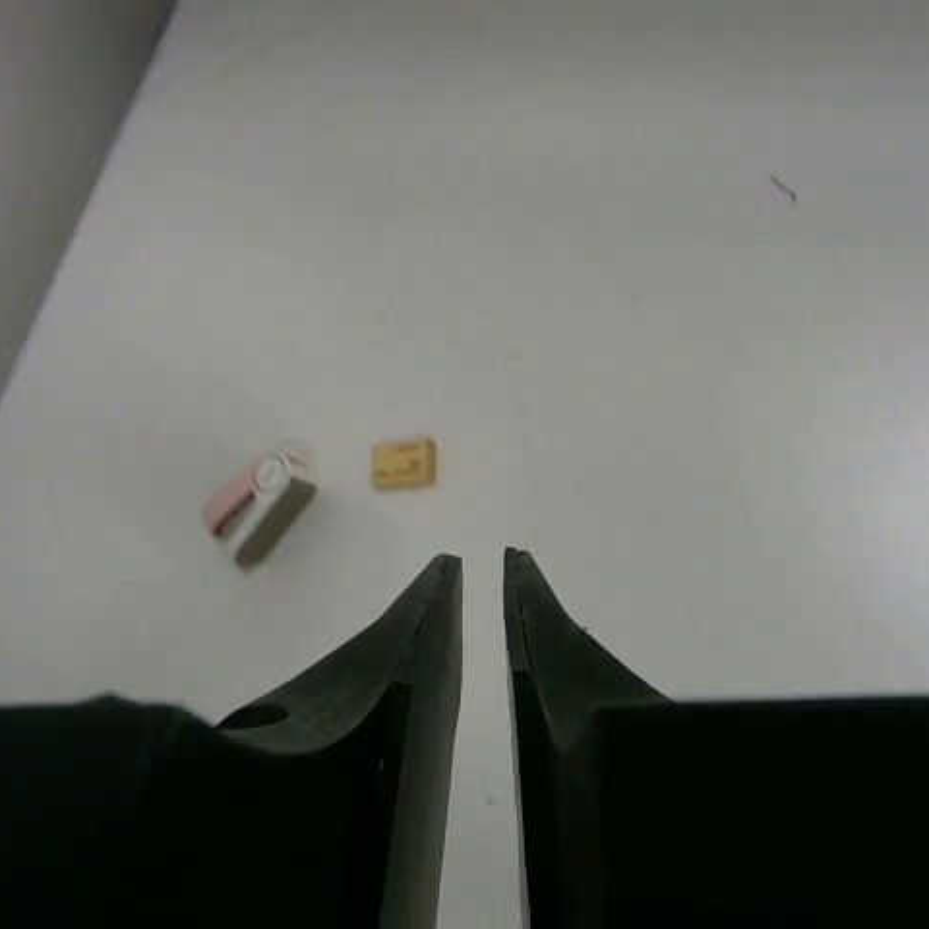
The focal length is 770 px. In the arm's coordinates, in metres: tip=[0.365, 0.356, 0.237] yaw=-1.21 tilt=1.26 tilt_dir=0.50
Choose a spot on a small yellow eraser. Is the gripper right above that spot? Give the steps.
Small yellow eraser: pixel (405, 463)
Spot straight below the gripper: (684, 669)
Gap right in the picture ≈ -0.134 m
Gap up in the picture ≈ 0.109 m
Picture right, in the arm's axes = (cos(yaw), sin(yaw)) = (cos(-1.21), sin(-1.21)) = (0.353, -0.936)
Picture up, in the arm's axes = (-sin(yaw), cos(yaw)) = (0.936, 0.353)
Move = gap right × picture right + gap up × picture up = -0.134 × (0.353, -0.936) + 0.109 × (0.936, 0.353) = (0.055, 0.164) m
Goal = tip + move = (0.365, 0.356) + (0.055, 0.164) = (0.420, 0.520) m
Distance to move = √(0.055² + 0.164²) = 0.173 m
Lined up (within 0.02 m)? 0.173 ≥ 0.02, so no
